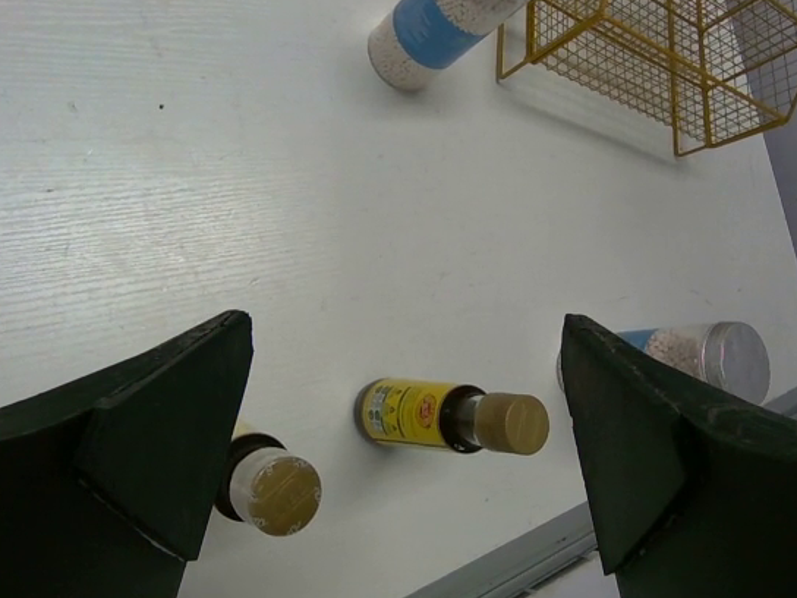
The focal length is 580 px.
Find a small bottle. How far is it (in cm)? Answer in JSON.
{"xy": [440, 415], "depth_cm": 30.7}
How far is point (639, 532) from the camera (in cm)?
9.3
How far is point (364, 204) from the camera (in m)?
0.420
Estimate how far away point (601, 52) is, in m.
0.590
